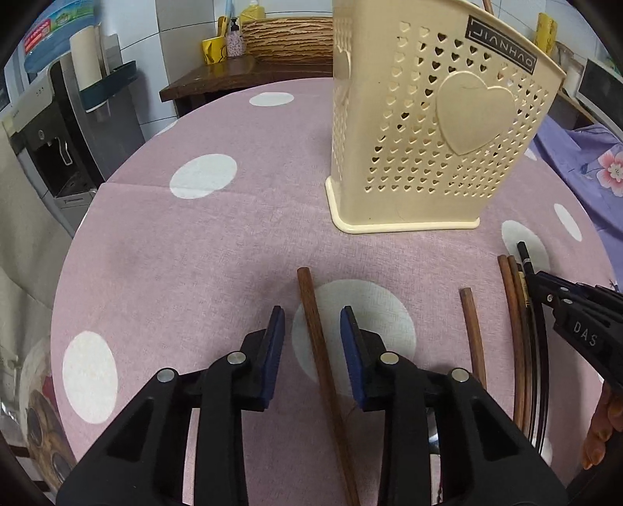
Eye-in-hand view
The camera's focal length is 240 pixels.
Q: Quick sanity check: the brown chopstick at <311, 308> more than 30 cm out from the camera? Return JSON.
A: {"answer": false}
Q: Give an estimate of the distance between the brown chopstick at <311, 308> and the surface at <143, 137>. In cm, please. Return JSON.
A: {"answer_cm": 87.6}
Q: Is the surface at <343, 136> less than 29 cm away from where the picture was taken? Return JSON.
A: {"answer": true}
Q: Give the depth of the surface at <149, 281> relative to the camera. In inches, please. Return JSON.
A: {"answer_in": 5.4}
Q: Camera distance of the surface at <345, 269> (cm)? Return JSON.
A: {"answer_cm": 14.8}
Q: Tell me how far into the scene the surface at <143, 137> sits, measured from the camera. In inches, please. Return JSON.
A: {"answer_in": 24.3}
